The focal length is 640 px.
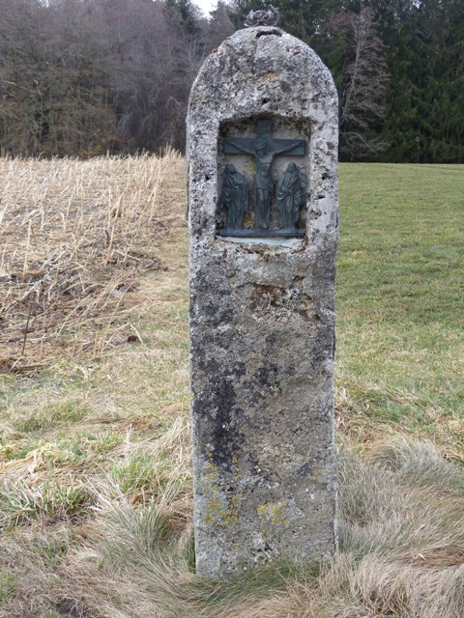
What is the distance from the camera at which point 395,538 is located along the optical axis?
2.83m

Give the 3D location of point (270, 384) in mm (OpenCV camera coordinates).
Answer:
(157, 312, 2615)

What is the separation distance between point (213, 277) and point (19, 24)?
94.5 feet

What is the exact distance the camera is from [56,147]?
2889cm

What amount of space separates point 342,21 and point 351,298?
26.3 metres

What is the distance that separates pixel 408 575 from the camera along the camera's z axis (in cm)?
253

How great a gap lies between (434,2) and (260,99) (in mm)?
34155

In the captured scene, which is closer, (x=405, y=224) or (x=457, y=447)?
(x=457, y=447)

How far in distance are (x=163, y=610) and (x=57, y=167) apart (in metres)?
15.4

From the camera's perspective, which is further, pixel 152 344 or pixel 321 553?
pixel 152 344

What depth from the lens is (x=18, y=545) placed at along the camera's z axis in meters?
2.89

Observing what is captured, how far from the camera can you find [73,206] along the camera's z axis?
1190 centimetres

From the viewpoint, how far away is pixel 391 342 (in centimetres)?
595

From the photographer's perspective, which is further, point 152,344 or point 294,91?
point 152,344

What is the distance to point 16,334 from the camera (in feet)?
19.9

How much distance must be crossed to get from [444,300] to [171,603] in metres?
5.51

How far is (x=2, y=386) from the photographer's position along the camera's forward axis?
4.96 metres

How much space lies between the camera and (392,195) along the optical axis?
14.4 meters

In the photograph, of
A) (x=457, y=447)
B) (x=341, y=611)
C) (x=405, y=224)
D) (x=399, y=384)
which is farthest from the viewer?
(x=405, y=224)

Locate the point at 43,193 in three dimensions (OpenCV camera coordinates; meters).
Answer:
(-3.65, -2.24, 12.34)

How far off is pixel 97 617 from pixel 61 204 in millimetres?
10252

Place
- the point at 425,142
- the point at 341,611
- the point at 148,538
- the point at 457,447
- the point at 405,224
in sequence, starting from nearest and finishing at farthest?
the point at 341,611
the point at 148,538
the point at 457,447
the point at 405,224
the point at 425,142

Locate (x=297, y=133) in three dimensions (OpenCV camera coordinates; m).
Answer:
(0.26, -0.71, 2.56)
